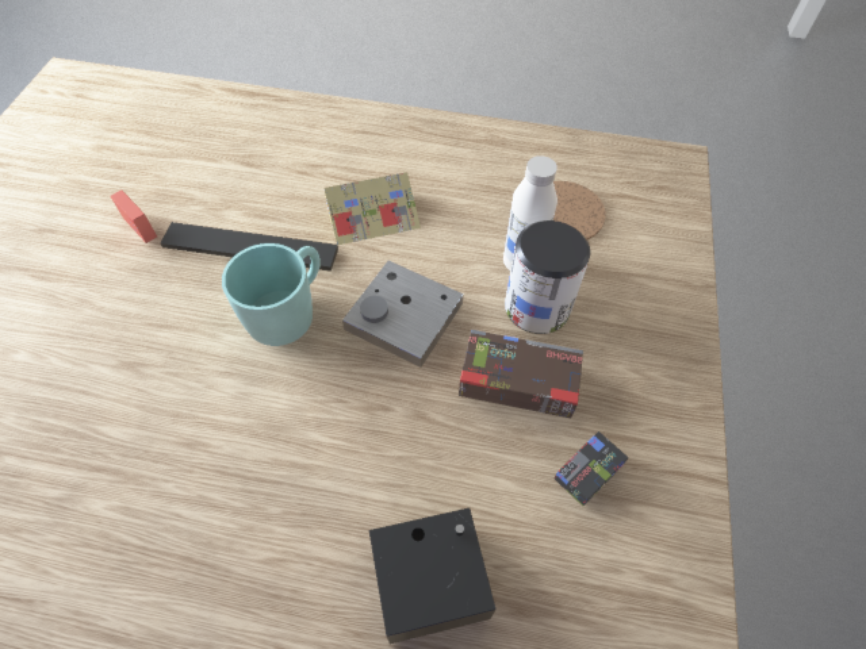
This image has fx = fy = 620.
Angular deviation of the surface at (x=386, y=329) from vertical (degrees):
89
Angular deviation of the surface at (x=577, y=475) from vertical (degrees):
89
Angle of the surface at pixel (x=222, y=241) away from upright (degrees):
90
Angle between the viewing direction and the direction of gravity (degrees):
33
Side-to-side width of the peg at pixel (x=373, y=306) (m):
0.030
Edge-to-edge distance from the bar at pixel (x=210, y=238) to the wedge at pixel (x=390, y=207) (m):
0.005
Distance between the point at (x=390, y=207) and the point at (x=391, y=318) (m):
0.167
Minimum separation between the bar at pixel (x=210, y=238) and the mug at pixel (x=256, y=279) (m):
0.023
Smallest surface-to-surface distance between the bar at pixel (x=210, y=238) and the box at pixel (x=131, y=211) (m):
0.012
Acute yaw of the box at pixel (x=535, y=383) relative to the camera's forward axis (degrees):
78
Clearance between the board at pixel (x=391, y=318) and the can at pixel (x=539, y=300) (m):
0.048
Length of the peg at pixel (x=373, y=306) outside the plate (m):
0.009
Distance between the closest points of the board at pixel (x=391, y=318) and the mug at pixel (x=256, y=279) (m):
0.036
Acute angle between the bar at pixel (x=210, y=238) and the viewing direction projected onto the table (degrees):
81
